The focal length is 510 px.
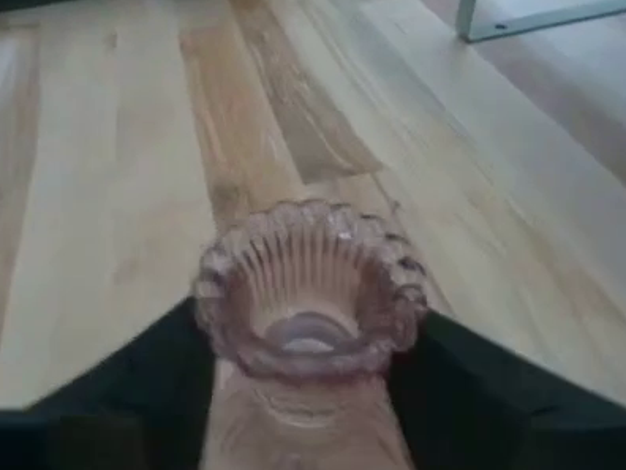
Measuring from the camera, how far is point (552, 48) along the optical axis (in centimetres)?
32.0

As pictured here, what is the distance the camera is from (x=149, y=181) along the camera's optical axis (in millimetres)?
242

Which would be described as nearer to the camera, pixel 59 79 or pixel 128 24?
pixel 59 79

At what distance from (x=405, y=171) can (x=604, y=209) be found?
8.1cm

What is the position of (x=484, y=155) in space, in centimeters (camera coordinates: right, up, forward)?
(7.9, 3.7, 25.0)

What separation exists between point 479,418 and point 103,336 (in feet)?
0.494

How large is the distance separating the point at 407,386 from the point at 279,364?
0.023 m

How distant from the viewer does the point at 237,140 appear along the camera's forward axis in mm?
264

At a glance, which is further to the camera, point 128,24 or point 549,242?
point 128,24

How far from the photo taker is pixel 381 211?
226mm

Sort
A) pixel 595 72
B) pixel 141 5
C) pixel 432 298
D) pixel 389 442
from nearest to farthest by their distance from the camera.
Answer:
pixel 389 442, pixel 432 298, pixel 595 72, pixel 141 5

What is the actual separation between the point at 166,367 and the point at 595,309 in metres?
0.170

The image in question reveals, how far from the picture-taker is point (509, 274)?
202mm

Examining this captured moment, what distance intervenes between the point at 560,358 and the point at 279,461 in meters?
0.097

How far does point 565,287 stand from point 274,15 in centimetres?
27.5

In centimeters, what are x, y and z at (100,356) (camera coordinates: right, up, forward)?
(-7.6, -4.3, 17.6)

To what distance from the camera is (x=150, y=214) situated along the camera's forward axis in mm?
226

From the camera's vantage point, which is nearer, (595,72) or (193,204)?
(193,204)

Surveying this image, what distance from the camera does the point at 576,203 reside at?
22.7 centimetres

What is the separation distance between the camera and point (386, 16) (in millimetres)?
359

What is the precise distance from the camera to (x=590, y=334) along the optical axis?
7.24 inches

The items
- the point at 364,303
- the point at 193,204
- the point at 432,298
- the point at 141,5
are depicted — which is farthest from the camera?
the point at 141,5

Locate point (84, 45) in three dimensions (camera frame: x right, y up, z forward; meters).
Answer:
(-0.164, 0.136, 0.347)
